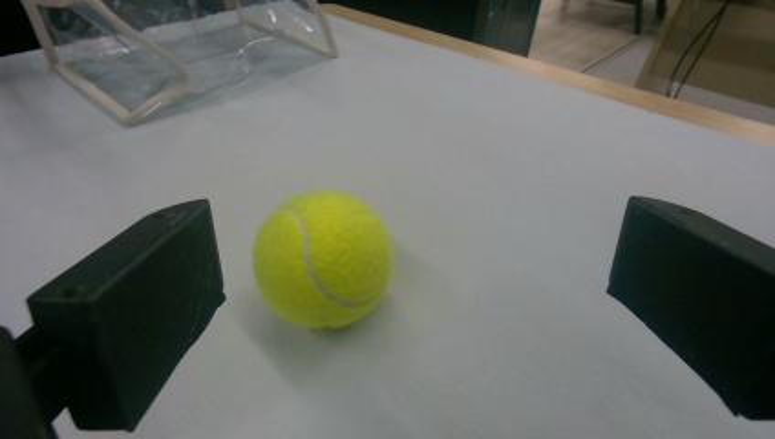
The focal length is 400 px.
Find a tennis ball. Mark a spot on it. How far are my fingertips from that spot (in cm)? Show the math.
Where the fingertips would meet: at (418, 242), depth ≈ 11.2 cm
Tennis ball: at (324, 258), depth ≈ 16.4 cm
Ahead = object depth - fingertip depth = 16.4 - 11.2 = 5.2 cm
Right of the fingertips ≈ -3.5 cm
Down from the fingertips ≈ 1.0 cm
Straight-line distance = sqrt(ahead^2 + right^2 + down^2) = sqrt(5.2^2 + (-3.5)^2 + 1.0^2) = 6.3 cm
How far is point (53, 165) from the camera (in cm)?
31.1
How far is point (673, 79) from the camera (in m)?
1.317
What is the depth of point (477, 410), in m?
0.174
